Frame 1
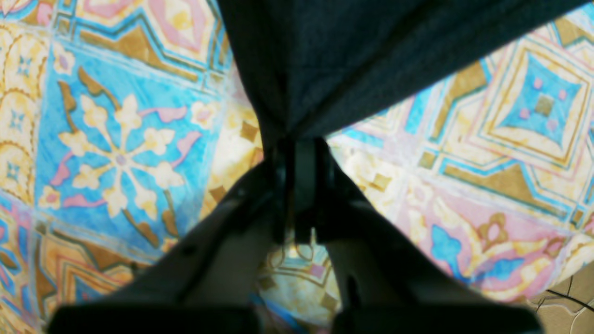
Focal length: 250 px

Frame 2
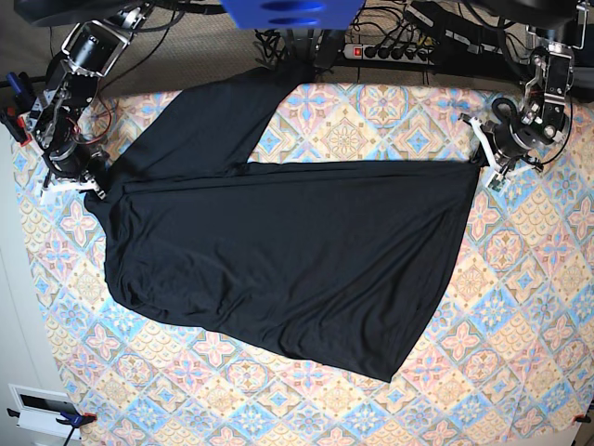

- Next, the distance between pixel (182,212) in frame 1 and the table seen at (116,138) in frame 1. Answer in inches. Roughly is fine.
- 2 inches
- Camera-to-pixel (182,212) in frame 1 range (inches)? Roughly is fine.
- 5 inches
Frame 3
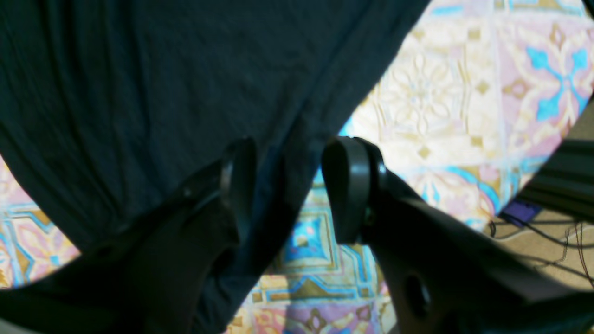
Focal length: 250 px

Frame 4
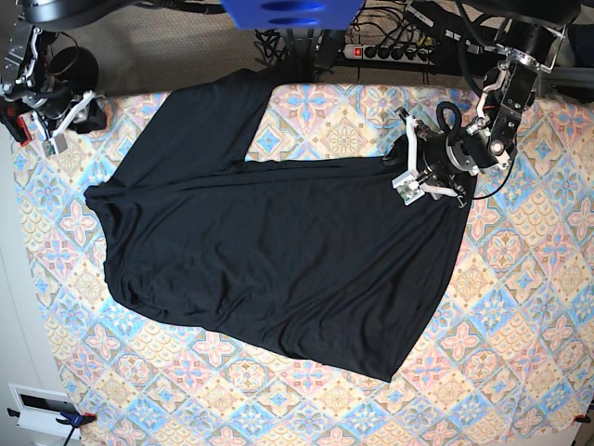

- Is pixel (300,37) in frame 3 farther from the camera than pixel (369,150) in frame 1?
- yes
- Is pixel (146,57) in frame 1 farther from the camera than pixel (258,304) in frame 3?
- no
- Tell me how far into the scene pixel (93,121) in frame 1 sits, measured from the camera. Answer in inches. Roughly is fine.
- 5 inches
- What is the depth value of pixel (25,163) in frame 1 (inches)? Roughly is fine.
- 5 inches
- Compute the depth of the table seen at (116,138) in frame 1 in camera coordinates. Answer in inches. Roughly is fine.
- 5 inches
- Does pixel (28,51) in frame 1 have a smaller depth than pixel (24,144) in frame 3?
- yes
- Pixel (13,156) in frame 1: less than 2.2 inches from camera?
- no
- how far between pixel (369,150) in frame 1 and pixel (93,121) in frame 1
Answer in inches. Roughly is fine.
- 5 inches
